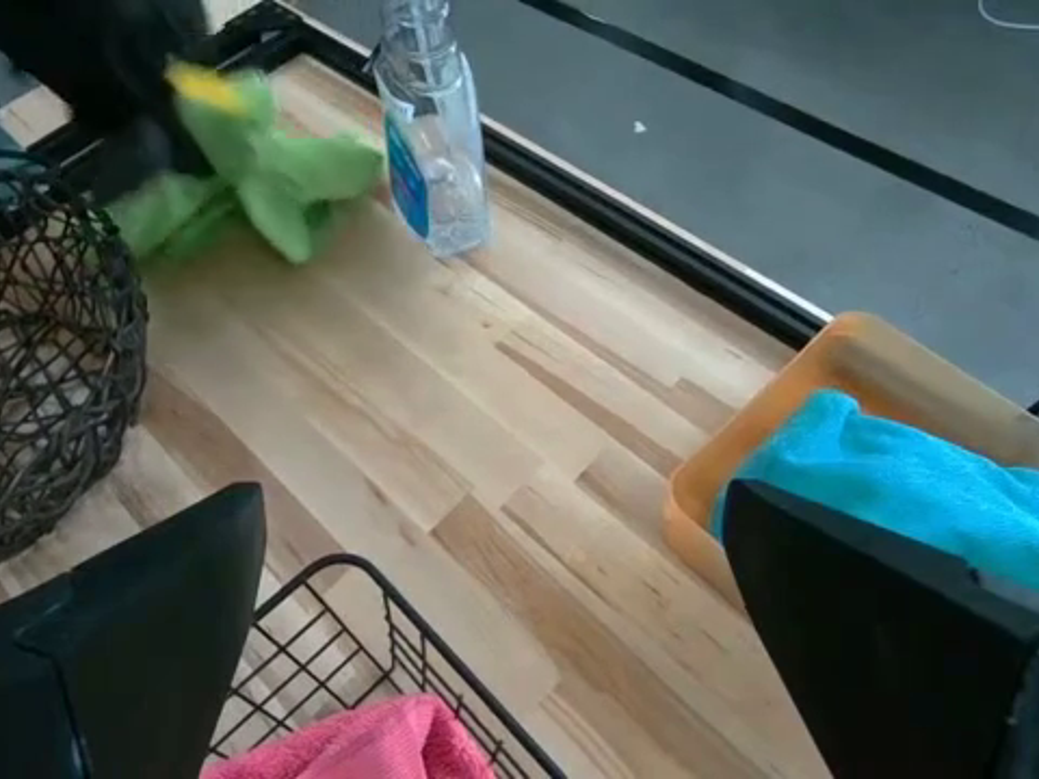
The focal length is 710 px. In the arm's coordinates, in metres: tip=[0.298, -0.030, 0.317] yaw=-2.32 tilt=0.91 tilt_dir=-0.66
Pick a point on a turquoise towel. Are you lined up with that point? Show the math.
Turquoise towel: pixel (1022, 522)
Spot straight below the gripper: (532, 733)
Offset right in the image: about 0.238 m
Offset up in the image: about 0.079 m
Image right, in the arm's axes = (cos(yaw), sin(yaw)) = (cos(-2.32), sin(-2.32)) = (-0.681, -0.732)
Image up, in the arm's axes = (-sin(yaw), cos(yaw)) = (0.732, -0.681)
Move = offset right * image right + offset up * image up = 0.238 * (-0.681, -0.732) + 0.079 * (0.732, -0.681) = (-0.104, -0.228) m
Target = tip + move = (0.298, -0.030) + (-0.104, -0.228) = (0.194, -0.258) m
Distance to move = sqrt((-0.104)^2 + (-0.228)^2) = 0.251 m
Lined up (within 0.02 m)? 0.251 >= 0.02, so no
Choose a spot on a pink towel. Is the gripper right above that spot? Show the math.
Pink towel: pixel (397, 738)
Spot straight below the gripper: (532, 733)
Offset right in the image: about -0.060 m
Offset up in the image: about -0.010 m
Image right, in the arm's axes = (cos(yaw), sin(yaw)) = (cos(-2.32), sin(-2.32)) = (-0.681, -0.732)
Image up, in the arm's axes = (-sin(yaw), cos(yaw)) = (0.732, -0.681)
Move = offset right * image right + offset up * image up = -0.060 * (-0.681, -0.732) + (-0.010) * (0.732, -0.681) = (0.034, 0.051) m
Target = tip + move = (0.298, -0.030) + (0.034, 0.051) = (0.332, 0.021) m
Distance to move = sqrt(0.034^2 + 0.051^2) = 0.061 m
Lined up (within 0.02 m)? 0.061 >= 0.02, so no
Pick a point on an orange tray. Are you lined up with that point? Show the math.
Orange tray: pixel (864, 360)
Spot straight below the gripper: (532, 733)
Offset right in the image: about 0.217 m
Offset up in the image: about 0.201 m
Image right, in the arm's axes = (cos(yaw), sin(yaw)) = (cos(-2.32), sin(-2.32)) = (-0.681, -0.732)
Image up, in the arm's axes = (-sin(yaw), cos(yaw)) = (0.732, -0.681)
Move = offset right * image right + offset up * image up = 0.217 * (-0.681, -0.732) + 0.201 * (0.732, -0.681) = (-0.001, -0.296) m
Target = tip + move = (0.298, -0.030) + (-0.001, -0.296) = (0.297, -0.326) m
Distance to move = sqrt((-0.001)^2 + (-0.296)^2) = 0.296 m
Lined up (within 0.02 m)? 0.296 >= 0.02, so no
